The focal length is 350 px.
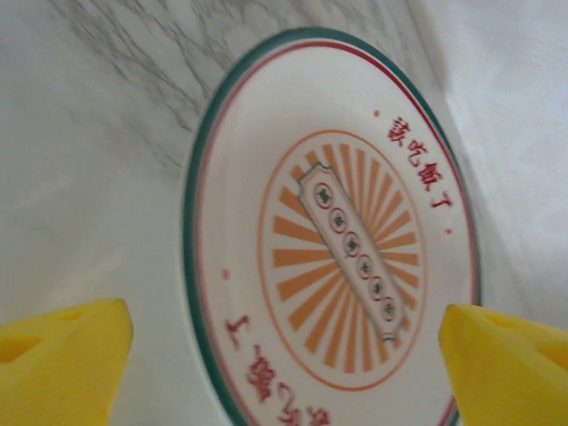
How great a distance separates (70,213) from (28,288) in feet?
0.073

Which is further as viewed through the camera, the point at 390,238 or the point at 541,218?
the point at 541,218

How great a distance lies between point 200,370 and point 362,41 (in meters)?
0.192

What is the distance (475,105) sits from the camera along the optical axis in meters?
0.277

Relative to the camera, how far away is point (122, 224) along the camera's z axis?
0.353 ft

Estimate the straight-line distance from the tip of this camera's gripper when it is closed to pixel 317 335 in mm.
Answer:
60

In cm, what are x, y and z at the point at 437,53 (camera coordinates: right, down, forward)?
(12.4, -12.6, 27.5)

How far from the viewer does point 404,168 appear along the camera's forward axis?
0.214 meters

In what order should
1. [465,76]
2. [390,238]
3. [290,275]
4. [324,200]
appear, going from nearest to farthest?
[290,275], [324,200], [390,238], [465,76]

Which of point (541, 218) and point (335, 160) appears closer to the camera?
point (335, 160)

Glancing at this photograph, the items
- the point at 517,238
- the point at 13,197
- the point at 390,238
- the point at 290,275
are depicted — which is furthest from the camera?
the point at 517,238

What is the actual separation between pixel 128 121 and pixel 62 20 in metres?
0.034

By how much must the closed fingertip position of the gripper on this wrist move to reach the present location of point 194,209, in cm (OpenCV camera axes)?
(-2.6, -3.0, 0.3)

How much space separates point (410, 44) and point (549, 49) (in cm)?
9.0

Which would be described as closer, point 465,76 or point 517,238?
point 465,76

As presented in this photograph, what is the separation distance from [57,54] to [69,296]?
0.072 m

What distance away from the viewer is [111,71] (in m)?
0.113

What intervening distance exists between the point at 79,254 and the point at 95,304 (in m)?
0.021

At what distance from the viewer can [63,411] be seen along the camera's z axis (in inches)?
2.72

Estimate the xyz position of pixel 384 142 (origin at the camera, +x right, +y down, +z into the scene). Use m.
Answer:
(0.060, -0.041, 0.205)

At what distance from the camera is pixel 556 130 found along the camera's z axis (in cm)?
25.2

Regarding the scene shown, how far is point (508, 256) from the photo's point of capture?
1.062ft

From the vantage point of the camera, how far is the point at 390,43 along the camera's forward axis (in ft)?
0.795

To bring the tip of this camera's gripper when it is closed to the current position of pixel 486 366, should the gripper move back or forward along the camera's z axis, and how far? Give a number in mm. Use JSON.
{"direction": "back", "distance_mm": 21}

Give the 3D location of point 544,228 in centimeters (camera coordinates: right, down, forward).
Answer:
(22.2, 1.4, 29.2)

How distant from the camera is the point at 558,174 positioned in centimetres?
26.6

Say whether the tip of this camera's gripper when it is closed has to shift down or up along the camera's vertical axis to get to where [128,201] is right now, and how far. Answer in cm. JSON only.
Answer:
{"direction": "up", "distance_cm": 3.3}
